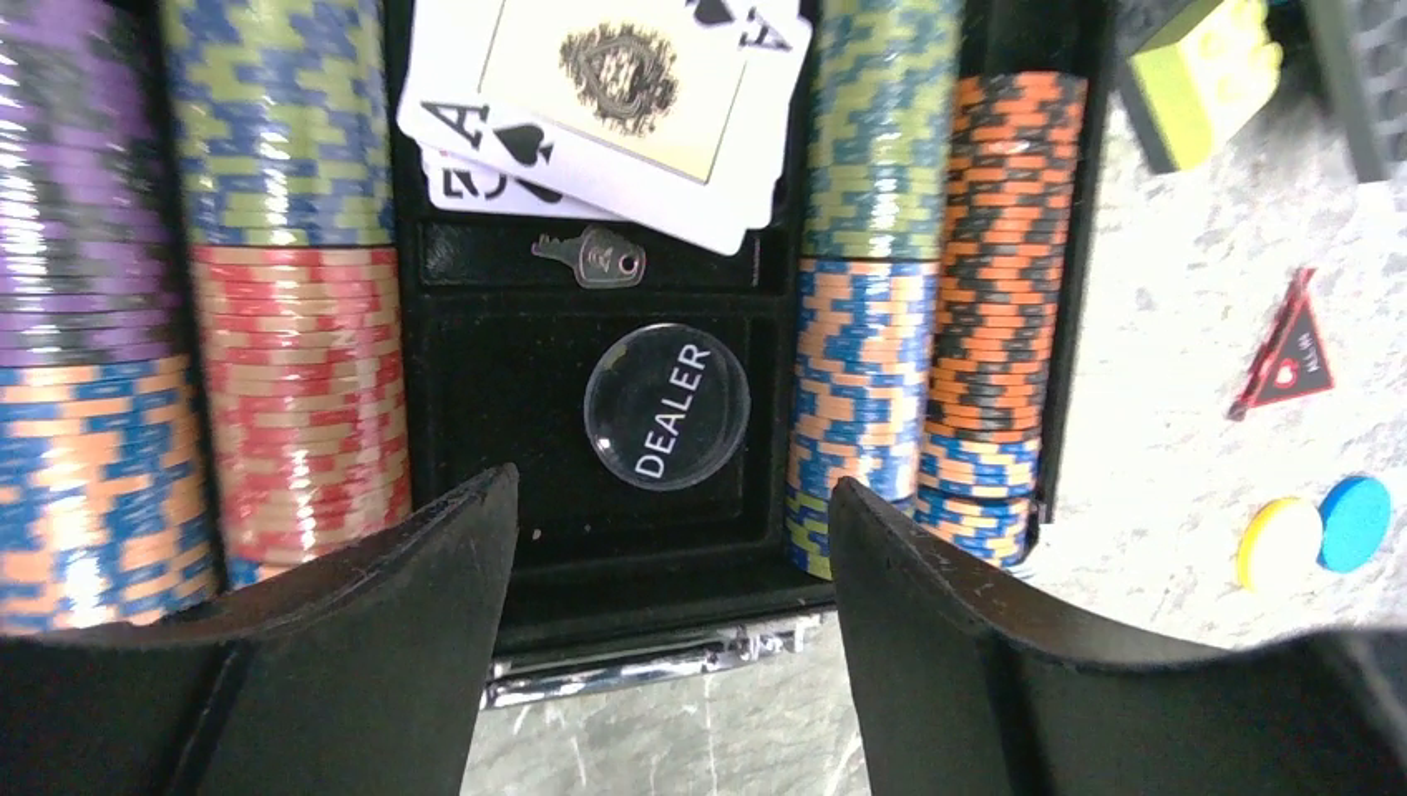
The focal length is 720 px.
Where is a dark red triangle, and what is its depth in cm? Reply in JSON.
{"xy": [1291, 373], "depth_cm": 31.5}
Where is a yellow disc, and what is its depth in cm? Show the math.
Position in the image: (1281, 539)
Edge pixels: (1268, 593), (1292, 498)
Size in the image = √((1292 - 1268)² + (593 - 498)²) = 98 px
True size ≈ 4.8 cm
Distance from the camera = focal length · true size / size in the image = 720 · 4.8 / 98 = 35.3 cm
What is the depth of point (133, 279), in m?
0.140
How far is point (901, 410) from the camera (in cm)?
19.8
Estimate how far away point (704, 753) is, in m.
0.259
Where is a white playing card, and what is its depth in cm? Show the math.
Position in the image: (676, 186)
Edge pixels: (414, 47), (761, 136)
Size in the image = √((761 - 414)² + (136 - 47)²) = 358 px
True size ≈ 8.5 cm
Distance from the camera = focal length · true size / size in the image = 720 · 8.5 / 358 = 17.1 cm
